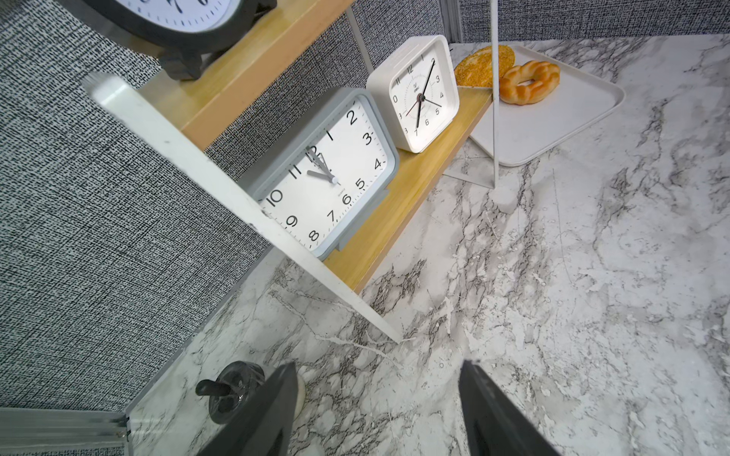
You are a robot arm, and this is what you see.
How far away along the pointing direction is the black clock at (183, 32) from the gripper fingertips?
About 11.1 centimetres
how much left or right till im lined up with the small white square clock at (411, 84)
3.9 centimetres right
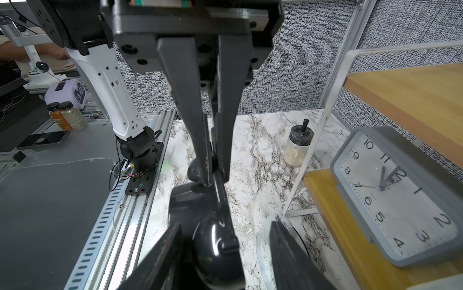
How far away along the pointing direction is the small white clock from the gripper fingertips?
About 8.3 centimetres
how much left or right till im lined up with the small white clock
20.8 centimetres right
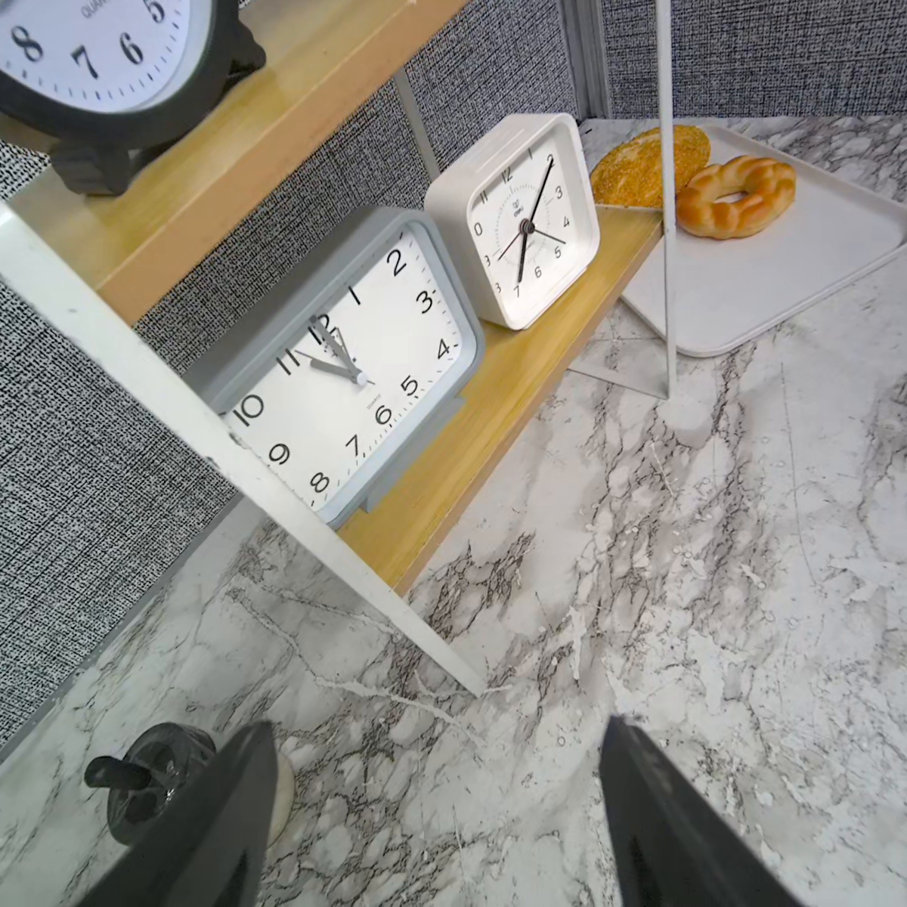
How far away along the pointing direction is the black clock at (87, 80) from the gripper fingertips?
About 13.0 centimetres
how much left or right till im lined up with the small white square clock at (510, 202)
4.4 centimetres right
